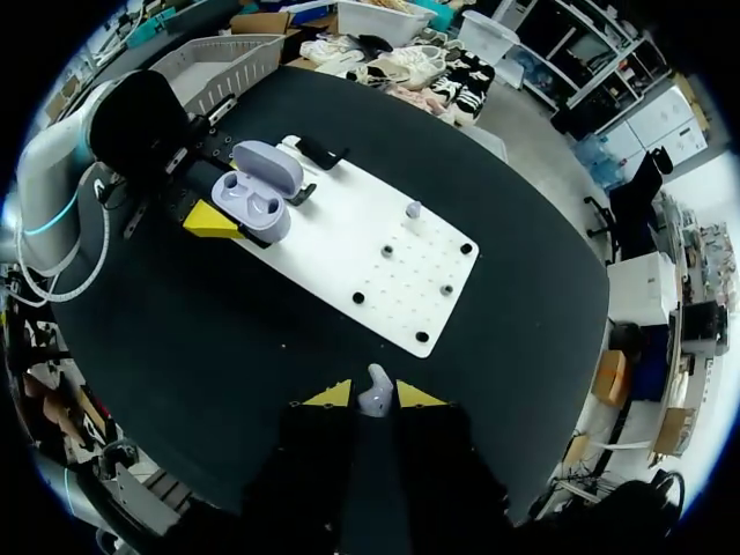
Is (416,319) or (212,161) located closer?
(212,161)

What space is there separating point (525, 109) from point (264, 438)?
2.91 meters

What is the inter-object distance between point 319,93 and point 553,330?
0.54 metres

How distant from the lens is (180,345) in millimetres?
218

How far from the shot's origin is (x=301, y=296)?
0.25m

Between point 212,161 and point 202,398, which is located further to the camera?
point 202,398

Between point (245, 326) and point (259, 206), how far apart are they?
0.17 m

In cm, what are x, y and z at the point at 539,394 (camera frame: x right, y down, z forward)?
(25.4, 16.2, 29.0)

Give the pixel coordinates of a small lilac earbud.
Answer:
[378,400]

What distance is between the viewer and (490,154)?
33.9 cm

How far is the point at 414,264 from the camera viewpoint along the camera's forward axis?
27.2cm

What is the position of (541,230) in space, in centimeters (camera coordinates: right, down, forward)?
(28.0, -10.1, 33.3)

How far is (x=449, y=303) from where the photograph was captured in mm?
273

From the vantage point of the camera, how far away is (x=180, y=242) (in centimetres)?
23.3

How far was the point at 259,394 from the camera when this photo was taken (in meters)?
0.23

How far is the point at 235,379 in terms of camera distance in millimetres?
227

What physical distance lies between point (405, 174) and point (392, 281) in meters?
0.15

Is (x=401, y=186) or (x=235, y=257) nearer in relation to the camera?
(x=235, y=257)
